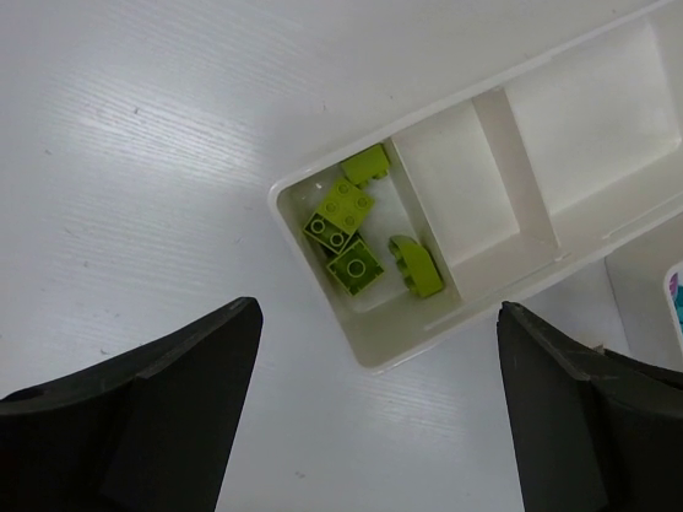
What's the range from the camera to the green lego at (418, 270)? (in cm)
37.1 centimetres
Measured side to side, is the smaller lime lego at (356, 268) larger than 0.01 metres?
yes
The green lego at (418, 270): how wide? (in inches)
1.1 inches
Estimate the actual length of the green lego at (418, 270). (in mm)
51 millimetres
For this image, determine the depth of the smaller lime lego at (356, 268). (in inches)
14.0 inches
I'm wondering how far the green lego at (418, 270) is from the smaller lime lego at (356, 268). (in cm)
4.9 centimetres
